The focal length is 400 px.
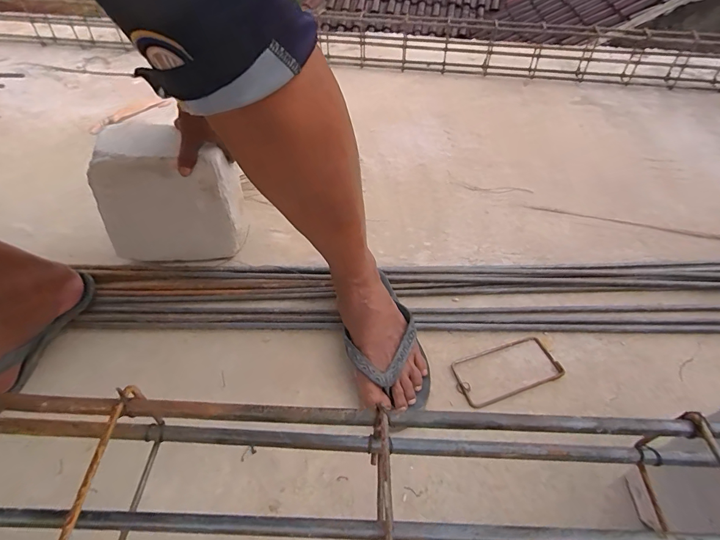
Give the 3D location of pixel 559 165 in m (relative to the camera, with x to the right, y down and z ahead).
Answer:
(0.491, -0.256, 0.980)

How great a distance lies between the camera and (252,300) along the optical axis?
0.653m

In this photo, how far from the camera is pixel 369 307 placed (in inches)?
20.76

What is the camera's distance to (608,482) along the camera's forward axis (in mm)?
482

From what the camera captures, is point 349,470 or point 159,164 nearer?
point 349,470

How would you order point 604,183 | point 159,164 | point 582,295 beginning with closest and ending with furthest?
point 159,164, point 582,295, point 604,183

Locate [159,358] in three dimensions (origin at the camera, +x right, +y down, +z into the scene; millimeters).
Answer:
(-295, 130, 586)

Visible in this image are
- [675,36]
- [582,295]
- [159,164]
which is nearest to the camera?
[159,164]

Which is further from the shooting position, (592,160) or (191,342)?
(592,160)

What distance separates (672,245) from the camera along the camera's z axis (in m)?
0.791

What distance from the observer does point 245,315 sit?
63.3 cm

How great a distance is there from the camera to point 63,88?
126.6 centimetres

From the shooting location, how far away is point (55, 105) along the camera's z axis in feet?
3.877

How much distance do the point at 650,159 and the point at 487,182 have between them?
496 mm

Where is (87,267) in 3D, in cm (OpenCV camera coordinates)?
(-46.6, -0.4, 68.0)

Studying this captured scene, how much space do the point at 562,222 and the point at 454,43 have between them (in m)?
0.918

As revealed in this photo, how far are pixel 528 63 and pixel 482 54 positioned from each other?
174mm

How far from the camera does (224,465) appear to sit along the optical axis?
483 mm

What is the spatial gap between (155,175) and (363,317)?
371 millimetres

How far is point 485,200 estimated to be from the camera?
0.870m

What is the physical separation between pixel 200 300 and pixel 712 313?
2.807 ft

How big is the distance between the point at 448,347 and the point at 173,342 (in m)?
0.416
